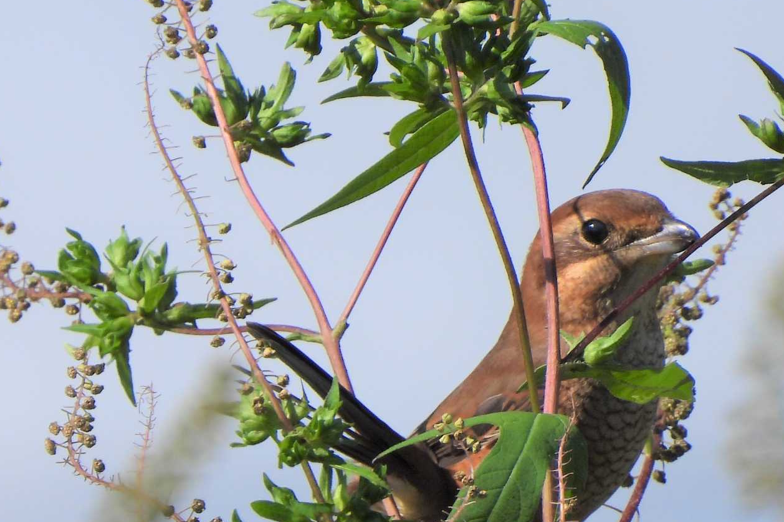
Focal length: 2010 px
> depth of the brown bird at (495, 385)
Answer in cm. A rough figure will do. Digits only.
54
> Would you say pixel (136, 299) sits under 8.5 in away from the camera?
no
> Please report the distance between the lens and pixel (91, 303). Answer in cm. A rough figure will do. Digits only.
28
